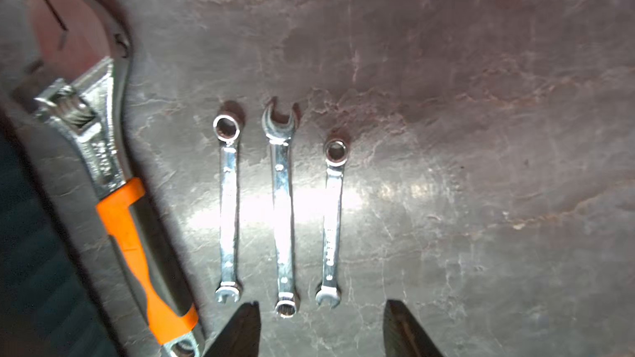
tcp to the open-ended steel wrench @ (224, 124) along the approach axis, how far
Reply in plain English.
6.4 cm in the pointing direction.
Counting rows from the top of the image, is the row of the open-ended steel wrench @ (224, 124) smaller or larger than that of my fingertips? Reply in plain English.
The row number is smaller for the open-ended steel wrench @ (224, 124).
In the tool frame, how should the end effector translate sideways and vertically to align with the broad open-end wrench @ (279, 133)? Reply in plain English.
Go 1.9 cm to the left and 4.1 cm up.
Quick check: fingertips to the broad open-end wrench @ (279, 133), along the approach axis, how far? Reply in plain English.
About 5.9 cm, forward only.
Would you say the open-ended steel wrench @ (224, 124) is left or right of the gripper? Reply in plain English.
Left, no doubt.
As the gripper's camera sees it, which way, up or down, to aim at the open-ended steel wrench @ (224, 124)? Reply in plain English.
It's up.
